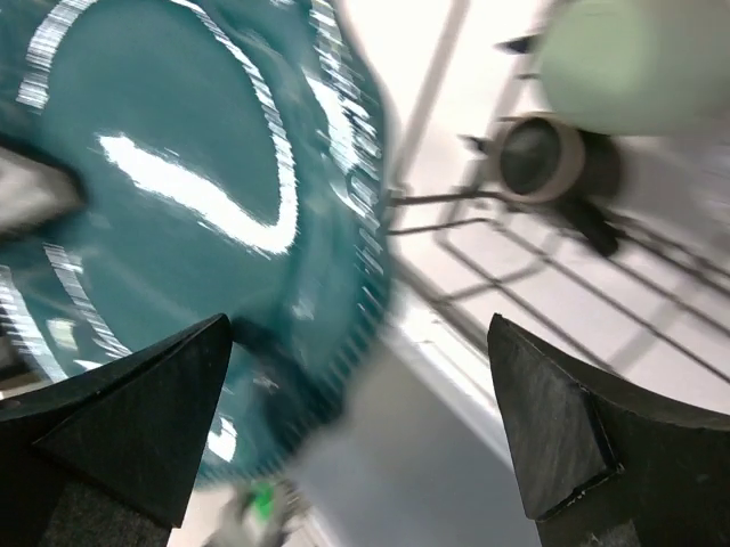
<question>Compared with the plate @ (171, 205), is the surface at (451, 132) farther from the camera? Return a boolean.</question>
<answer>true</answer>
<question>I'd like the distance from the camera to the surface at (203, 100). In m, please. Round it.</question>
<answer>0.14 metres</answer>
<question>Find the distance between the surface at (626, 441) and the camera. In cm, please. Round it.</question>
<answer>7 centimetres</answer>
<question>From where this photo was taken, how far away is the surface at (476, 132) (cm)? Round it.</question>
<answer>41 centimetres</answer>
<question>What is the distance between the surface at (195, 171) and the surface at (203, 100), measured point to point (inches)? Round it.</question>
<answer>1 inch</answer>
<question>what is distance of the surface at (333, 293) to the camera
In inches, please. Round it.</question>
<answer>5 inches</answer>
